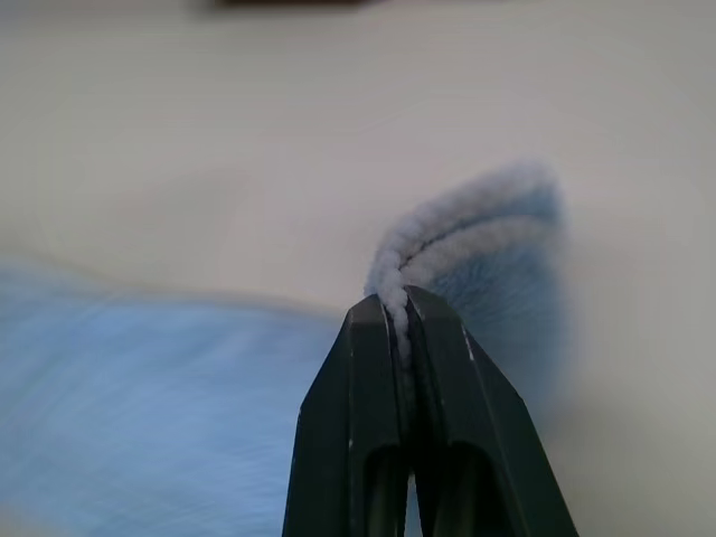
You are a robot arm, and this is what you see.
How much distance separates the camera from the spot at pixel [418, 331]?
The camera is 7 centimeters from the spot at pixel [418, 331].
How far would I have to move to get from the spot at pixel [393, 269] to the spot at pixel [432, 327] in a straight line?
Around 3 centimeters.
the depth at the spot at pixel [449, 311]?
Roughly 8 centimeters.
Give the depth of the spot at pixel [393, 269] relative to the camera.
About 10 centimeters.
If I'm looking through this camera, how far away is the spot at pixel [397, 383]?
The depth is 7 centimeters.
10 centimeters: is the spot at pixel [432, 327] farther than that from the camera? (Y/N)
N.
